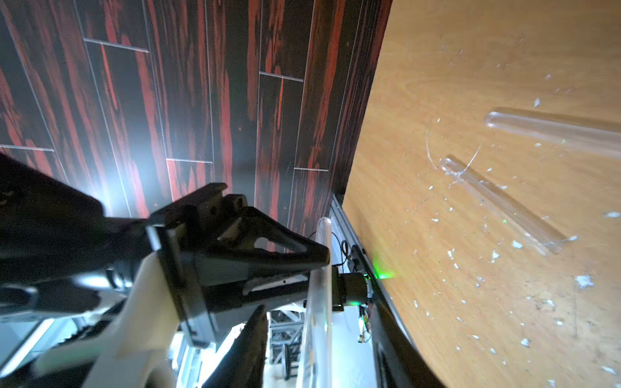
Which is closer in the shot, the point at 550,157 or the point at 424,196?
the point at 550,157

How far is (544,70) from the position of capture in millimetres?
202

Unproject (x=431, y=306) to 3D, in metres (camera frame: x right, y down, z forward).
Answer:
(0.173, 0.157, 0.321)

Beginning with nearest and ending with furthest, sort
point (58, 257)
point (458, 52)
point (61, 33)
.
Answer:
1. point (58, 257)
2. point (458, 52)
3. point (61, 33)

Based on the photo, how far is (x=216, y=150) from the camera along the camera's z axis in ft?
1.97

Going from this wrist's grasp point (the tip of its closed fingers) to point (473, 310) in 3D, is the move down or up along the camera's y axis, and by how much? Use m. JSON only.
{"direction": "down", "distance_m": 0.081}

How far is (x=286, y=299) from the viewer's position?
0.13 metres

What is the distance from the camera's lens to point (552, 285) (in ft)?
0.62

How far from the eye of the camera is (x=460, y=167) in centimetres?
28.3

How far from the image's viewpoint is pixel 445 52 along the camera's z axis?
0.31 metres

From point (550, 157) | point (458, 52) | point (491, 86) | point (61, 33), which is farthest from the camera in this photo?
point (61, 33)

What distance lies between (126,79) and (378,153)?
58.3 centimetres

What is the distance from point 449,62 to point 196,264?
379mm

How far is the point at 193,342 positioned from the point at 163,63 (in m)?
0.56

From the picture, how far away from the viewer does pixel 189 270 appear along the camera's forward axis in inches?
4.65

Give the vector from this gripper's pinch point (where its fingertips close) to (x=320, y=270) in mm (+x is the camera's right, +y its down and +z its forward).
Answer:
(3, -6, 38)

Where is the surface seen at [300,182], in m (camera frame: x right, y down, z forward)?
(-0.044, -0.028, 0.703)

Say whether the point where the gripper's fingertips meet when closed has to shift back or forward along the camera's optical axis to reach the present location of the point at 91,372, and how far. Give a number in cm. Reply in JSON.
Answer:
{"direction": "back", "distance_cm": 2.5}

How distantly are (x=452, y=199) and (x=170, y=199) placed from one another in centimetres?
70.2

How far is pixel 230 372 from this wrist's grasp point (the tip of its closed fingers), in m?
0.04

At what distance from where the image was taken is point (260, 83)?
54.4 centimetres

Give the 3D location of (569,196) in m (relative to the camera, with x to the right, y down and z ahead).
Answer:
(0.214, 0.004, 0.182)

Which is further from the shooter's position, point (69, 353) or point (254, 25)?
point (254, 25)

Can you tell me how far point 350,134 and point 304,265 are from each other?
22.71 inches

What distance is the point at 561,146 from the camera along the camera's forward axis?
0.617ft

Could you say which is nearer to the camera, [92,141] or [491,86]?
[491,86]

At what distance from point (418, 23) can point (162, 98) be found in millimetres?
561
